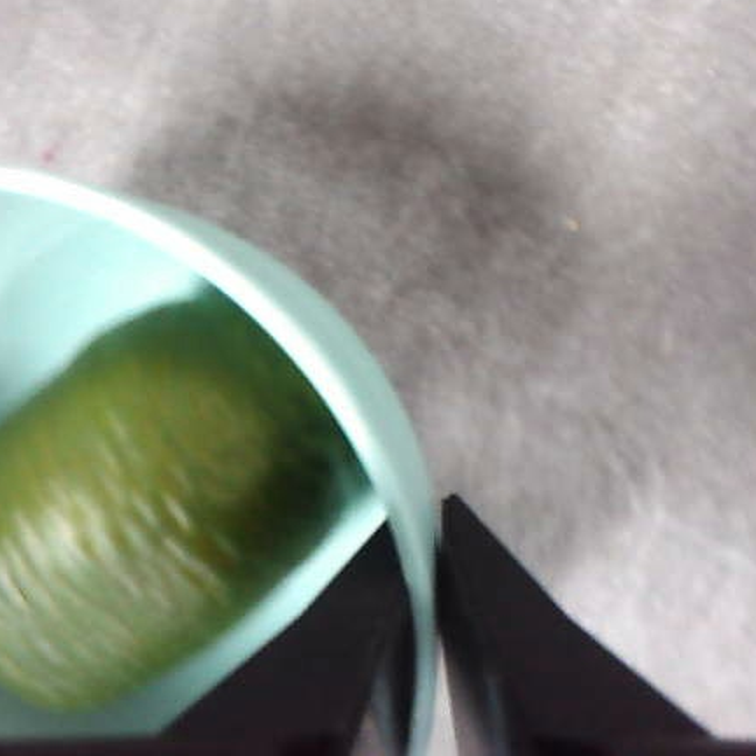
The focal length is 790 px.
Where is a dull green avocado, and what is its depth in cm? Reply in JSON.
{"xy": [135, 506], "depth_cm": 10.3}
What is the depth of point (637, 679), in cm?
7.4
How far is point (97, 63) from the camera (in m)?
0.157
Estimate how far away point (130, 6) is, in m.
0.153
